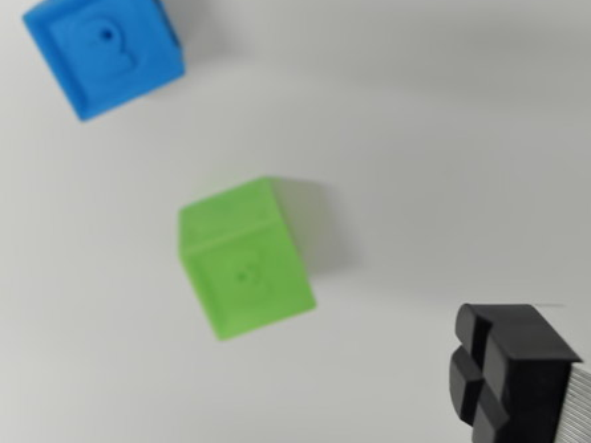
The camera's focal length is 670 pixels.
**The green cube seen at (239,257) wider than 10cm? Write 1 for yes and 0 for no.**
0

**Imagine someone sliding the blue cube seen at (104,36) over to the green cube seen at (239,257). Right or left, in the image?**
right

**relative to the green cube seen at (239,257), is the blue cube seen at (104,36) down or up in the photo**
up

